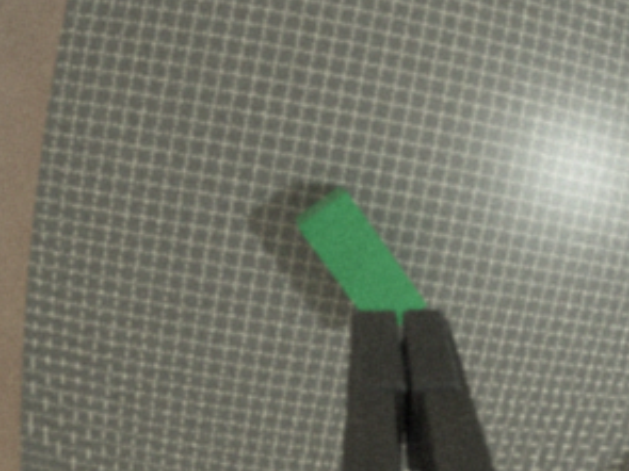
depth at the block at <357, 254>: 0.411 m
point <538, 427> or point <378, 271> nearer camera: Point <378, 271>
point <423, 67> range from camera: 0.430 m
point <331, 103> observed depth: 0.430 m
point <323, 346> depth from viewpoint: 0.460 m
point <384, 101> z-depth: 0.432 m
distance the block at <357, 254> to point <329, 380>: 0.108 m
